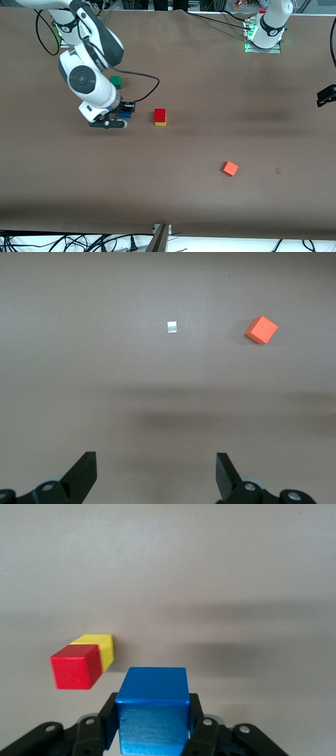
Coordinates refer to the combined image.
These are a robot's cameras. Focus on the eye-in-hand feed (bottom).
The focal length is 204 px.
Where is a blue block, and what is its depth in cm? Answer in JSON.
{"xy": [151, 711], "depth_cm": 13.5}
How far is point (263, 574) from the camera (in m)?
0.306
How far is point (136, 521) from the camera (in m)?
0.297
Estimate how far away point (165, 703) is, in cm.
13.4
